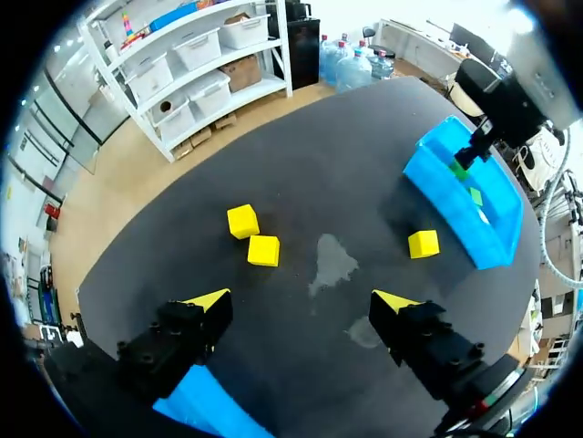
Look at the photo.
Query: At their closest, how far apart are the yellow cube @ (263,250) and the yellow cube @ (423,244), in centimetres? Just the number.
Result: 16.9
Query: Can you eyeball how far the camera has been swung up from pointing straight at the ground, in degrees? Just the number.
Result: 21
